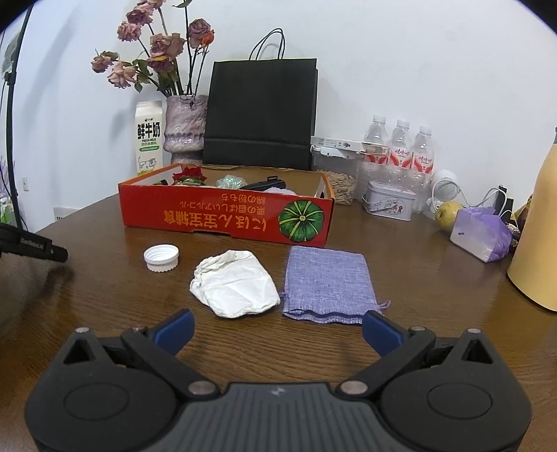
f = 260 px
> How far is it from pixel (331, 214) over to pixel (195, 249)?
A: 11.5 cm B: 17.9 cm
B
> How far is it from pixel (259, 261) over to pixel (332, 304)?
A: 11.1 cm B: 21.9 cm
A
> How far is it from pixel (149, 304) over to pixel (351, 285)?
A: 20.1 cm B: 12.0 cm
A
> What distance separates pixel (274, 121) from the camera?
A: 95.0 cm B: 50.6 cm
B
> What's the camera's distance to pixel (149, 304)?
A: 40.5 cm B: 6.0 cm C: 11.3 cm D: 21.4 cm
D
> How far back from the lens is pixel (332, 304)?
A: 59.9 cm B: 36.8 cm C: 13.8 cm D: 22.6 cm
D
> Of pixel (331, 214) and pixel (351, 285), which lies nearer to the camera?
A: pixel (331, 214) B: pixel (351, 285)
B
